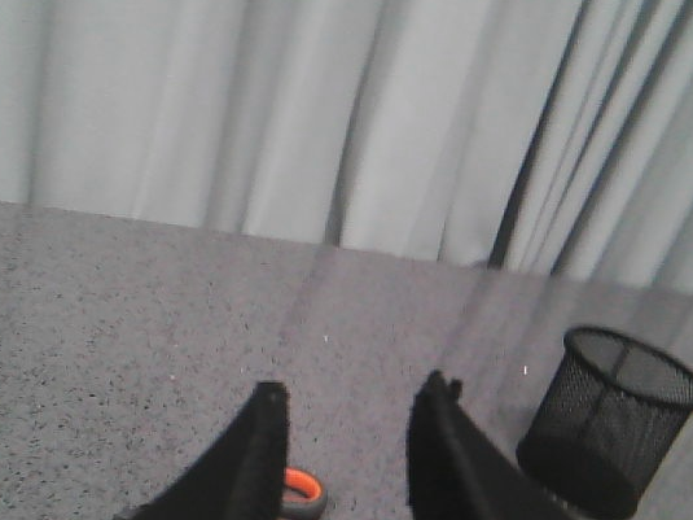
Question: Say the depth of the spot at x=403, y=427. (Unit: centimetres) Just the number.
Answer: 43.6

Question: Which has the larger distance to the camera, the spot at x=236, y=113 or the spot at x=305, y=514?
Answer: spot at x=236, y=113

Question: Identify the one closer to the camera: the spot at x=180, y=170 or the spot at x=394, y=266.
Answer: spot at x=180, y=170

